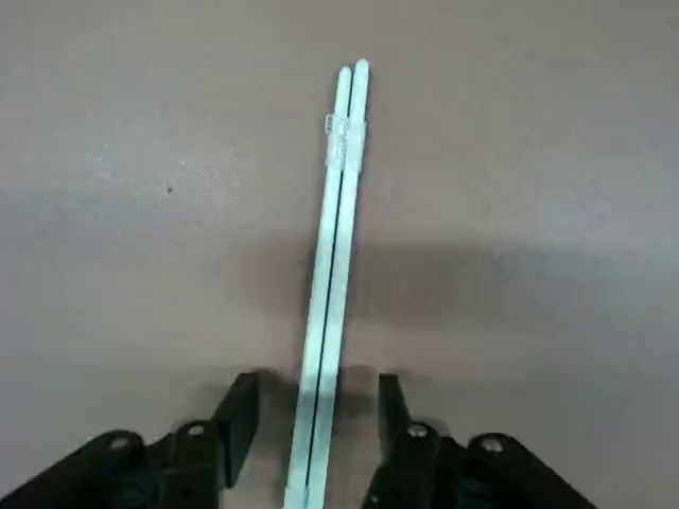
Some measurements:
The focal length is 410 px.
(1) From this vantage point, how far off is pixel <351, 116>?
Solution: Approximately 156 mm
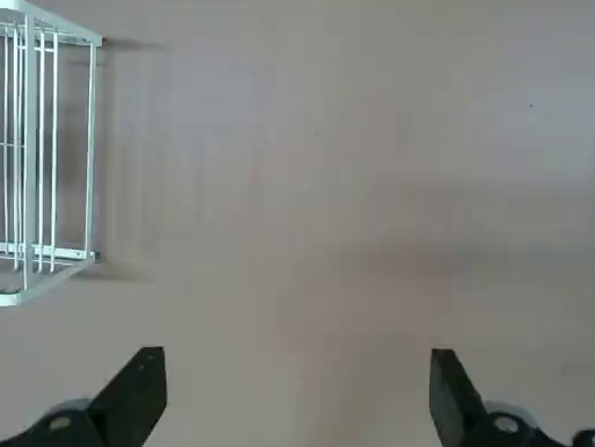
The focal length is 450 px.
(2) From this vantage point, how far off is pixel <240, 352>?
Solution: Approximately 685 mm
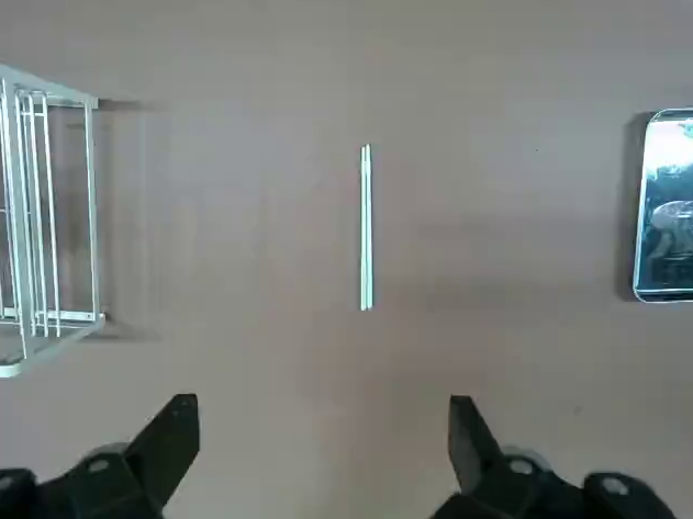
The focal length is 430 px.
(3) From this vantage point, how far off is pixel <144, 214>?
Solution: Approximately 595 mm
